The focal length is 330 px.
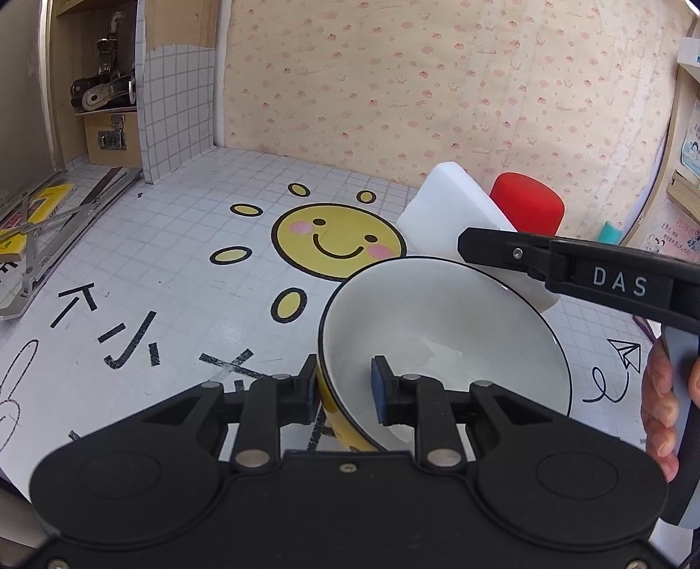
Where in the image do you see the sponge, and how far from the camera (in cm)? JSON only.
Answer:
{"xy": [455, 215], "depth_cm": 17.0}

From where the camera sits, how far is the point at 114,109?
0.286m

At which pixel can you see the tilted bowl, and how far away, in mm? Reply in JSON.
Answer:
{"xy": [442, 333], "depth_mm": 164}

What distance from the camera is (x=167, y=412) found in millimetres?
73

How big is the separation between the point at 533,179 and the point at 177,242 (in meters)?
0.343

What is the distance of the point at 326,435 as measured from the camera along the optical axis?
0.154 meters

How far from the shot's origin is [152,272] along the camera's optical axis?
8.47 inches

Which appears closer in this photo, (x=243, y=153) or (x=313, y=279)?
(x=313, y=279)

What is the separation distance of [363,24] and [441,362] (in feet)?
1.141

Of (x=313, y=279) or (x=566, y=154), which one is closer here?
(x=313, y=279)

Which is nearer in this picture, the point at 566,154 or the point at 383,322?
the point at 383,322

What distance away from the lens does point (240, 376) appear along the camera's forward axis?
0.170 metres

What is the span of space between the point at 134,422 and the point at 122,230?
10.06 inches

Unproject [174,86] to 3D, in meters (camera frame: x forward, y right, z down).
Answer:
(0.281, -0.198, -0.230)

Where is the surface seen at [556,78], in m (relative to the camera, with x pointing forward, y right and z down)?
(0.253, 0.236, -0.235)

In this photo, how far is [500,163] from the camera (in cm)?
34.5

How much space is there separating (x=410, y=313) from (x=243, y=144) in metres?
0.374

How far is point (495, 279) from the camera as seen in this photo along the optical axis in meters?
0.155

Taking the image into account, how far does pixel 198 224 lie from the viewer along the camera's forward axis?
267mm
